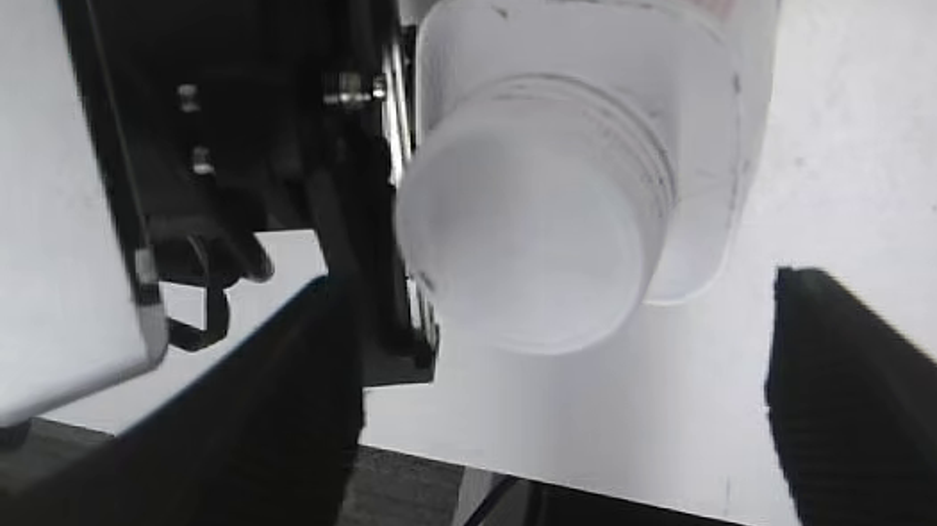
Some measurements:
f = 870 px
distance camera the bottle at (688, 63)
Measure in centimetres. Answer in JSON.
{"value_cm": 13.3}
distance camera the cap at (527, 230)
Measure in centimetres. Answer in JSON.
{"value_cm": 12.0}
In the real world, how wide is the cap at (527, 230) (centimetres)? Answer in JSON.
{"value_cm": 3.7}
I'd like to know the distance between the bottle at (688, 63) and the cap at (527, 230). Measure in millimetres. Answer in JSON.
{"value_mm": 37}
